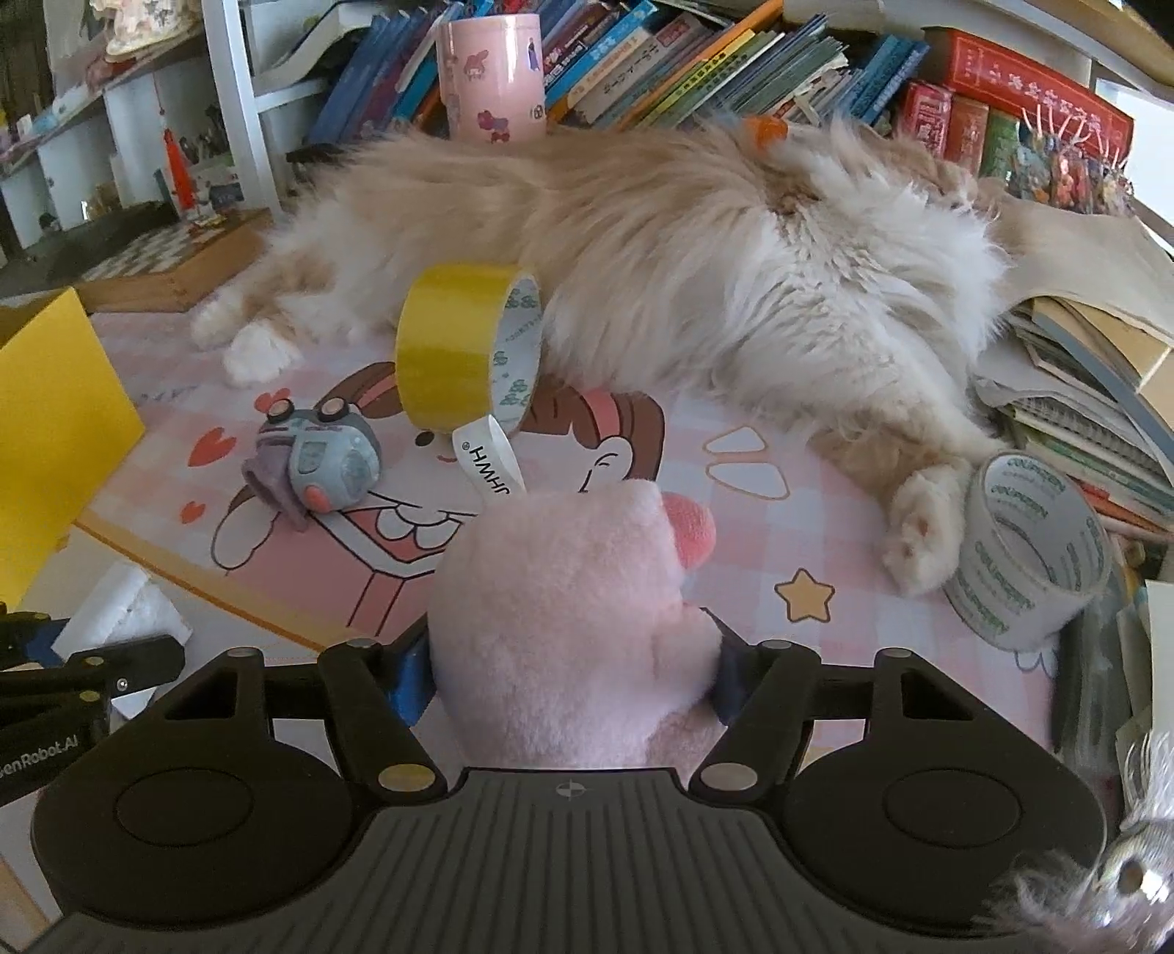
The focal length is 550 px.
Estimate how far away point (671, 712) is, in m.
0.100
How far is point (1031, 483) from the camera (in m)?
0.183
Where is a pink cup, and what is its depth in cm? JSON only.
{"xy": [491, 76], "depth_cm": 33.6}
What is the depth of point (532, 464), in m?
0.252
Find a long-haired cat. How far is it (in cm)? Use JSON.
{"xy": [696, 271], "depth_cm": 23.5}
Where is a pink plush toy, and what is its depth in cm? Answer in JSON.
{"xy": [566, 624], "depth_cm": 9.7}
